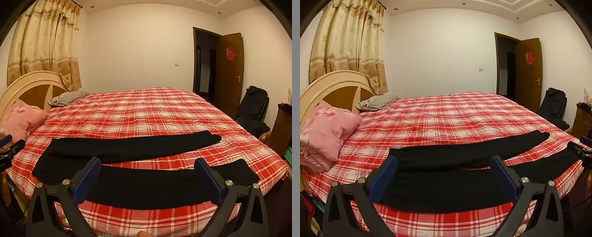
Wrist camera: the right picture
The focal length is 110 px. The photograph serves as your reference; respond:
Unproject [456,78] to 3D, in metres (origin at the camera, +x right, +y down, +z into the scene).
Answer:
(0.303, -1.013, 2.313)

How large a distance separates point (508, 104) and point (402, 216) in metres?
1.28

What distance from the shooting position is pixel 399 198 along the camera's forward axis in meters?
0.25

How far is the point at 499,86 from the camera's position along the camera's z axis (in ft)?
12.79

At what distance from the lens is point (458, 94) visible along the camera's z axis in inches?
62.04

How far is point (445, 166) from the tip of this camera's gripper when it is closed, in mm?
249

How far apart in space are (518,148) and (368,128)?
0.92 metres

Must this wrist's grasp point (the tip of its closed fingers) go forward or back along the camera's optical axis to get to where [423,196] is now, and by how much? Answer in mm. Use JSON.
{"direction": "forward", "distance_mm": 135}

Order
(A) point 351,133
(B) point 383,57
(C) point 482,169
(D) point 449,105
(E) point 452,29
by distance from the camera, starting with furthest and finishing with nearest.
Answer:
1. (E) point 452,29
2. (B) point 383,57
3. (D) point 449,105
4. (A) point 351,133
5. (C) point 482,169

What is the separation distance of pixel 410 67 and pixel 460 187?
8.010ft

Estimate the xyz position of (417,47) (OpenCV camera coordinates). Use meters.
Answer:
(-0.553, -1.658, 1.955)

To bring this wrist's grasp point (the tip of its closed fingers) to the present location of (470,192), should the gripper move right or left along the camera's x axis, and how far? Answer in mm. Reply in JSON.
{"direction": "right", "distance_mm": 80}

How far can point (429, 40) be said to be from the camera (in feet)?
6.30

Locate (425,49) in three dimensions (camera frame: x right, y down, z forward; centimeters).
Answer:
(-37.0, -162.7, 199.3)

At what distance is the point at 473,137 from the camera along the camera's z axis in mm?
552

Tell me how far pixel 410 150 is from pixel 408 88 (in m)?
2.16

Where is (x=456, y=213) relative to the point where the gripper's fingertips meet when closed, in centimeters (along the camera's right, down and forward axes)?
(3.6, 20.6, 9.6)

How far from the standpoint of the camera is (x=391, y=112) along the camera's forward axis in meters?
0.97

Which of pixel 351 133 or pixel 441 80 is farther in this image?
pixel 441 80

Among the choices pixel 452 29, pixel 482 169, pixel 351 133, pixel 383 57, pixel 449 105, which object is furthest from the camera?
pixel 452 29

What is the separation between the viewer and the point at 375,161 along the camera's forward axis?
0.39 metres

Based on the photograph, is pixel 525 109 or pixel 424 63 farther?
pixel 424 63

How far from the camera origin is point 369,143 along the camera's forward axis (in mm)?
512

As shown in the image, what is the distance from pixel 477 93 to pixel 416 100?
2.986ft

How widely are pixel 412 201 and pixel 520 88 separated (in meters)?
3.34

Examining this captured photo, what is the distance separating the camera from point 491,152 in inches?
16.26
